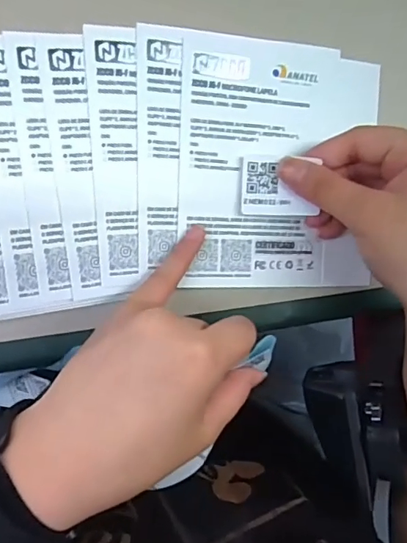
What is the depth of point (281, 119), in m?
0.254
